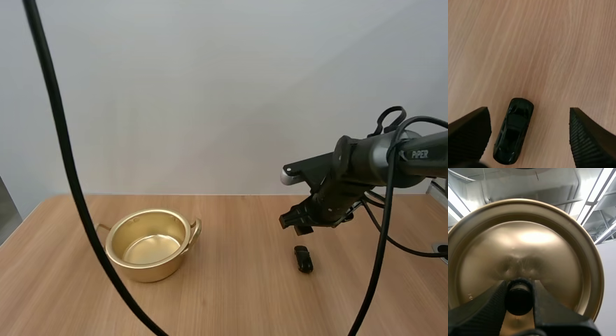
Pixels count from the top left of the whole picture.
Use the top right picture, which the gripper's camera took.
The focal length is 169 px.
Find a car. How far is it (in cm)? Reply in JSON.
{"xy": [513, 130], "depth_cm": 17.5}
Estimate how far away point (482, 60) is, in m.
0.202
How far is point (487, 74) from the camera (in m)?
0.200
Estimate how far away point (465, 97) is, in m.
0.192
